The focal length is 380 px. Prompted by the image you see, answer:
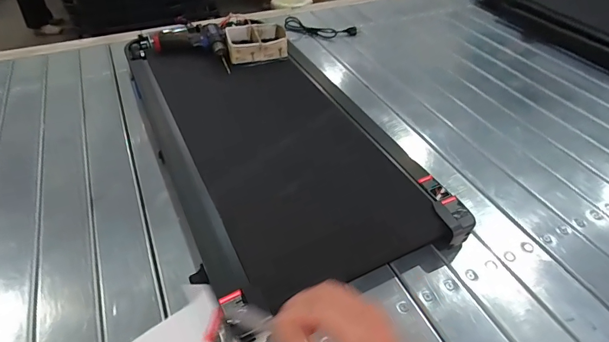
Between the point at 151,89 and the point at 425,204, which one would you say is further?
the point at 151,89

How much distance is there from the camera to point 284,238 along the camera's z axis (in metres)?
0.753

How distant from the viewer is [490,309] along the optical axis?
0.666 meters

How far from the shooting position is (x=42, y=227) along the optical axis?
79.0cm

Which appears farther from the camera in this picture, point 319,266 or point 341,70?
point 341,70

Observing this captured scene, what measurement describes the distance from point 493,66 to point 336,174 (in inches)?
38.39

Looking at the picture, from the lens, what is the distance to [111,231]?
0.783 m

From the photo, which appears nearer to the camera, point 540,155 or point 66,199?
point 66,199

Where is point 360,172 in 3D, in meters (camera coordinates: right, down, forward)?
(0.117, 0.003, 0.793)

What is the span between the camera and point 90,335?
0.619m

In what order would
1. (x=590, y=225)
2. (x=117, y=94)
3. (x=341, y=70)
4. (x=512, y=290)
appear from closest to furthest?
(x=512, y=290)
(x=590, y=225)
(x=117, y=94)
(x=341, y=70)

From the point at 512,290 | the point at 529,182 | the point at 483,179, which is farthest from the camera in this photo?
the point at 483,179

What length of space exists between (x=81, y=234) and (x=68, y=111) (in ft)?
1.620

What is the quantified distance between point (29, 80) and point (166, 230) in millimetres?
873

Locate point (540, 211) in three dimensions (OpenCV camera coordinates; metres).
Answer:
(0.518, 0.090, 0.828)

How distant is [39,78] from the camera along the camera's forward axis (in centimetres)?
124.8

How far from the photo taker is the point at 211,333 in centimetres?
32.0

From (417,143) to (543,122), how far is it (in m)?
0.463

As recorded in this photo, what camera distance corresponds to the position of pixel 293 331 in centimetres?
24.6

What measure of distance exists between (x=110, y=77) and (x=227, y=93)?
53.6 centimetres

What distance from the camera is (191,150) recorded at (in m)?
0.784

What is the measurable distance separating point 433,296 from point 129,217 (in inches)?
24.98

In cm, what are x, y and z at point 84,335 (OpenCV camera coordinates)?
(-36.1, 27.1, 61.8)
